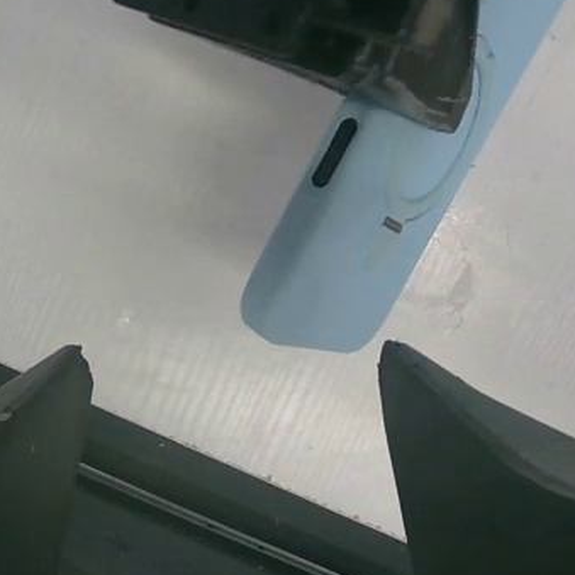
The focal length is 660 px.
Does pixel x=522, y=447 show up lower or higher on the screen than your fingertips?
lower
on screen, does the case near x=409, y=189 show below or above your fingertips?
above
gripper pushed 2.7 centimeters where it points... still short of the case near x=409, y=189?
yep
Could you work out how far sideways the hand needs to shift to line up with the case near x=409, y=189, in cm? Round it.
right: 5 centimeters
